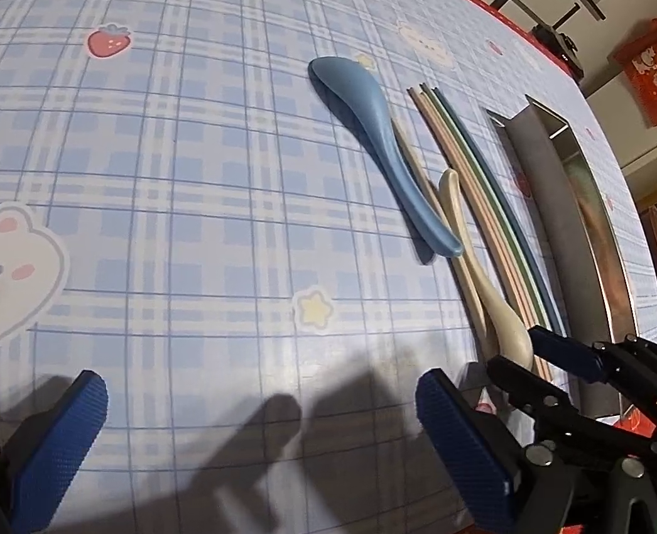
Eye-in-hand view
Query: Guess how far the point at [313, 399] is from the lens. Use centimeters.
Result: 15.2
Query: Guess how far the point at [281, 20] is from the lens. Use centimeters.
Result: 22.7
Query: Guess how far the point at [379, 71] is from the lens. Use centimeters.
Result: 25.5
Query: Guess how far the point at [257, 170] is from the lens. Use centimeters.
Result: 17.5
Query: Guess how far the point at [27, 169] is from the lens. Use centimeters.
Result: 12.1
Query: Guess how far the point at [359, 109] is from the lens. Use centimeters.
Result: 21.0
